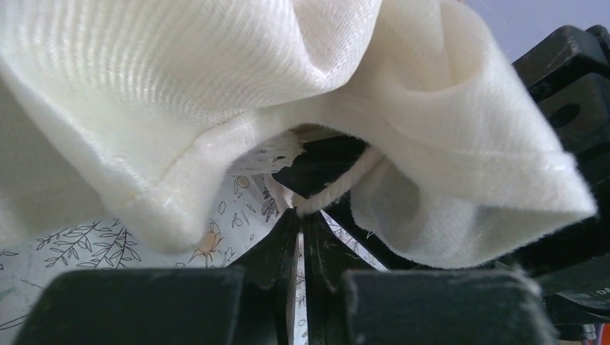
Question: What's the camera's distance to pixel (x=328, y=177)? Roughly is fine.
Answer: It's 0.13 meters away.

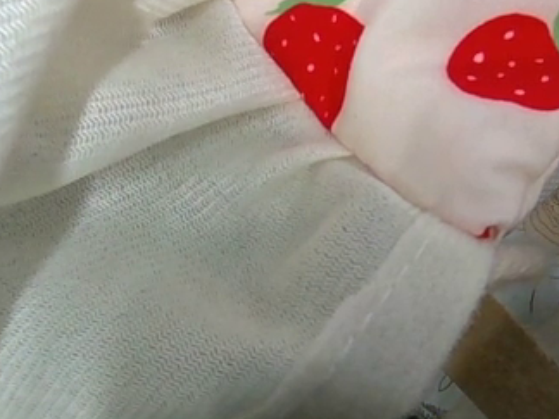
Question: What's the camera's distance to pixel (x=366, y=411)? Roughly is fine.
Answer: It's 0.09 meters away.

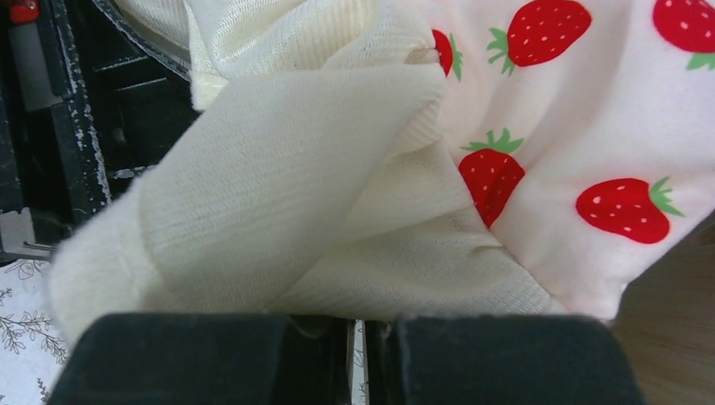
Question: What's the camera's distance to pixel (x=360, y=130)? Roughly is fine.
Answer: It's 0.07 meters away.

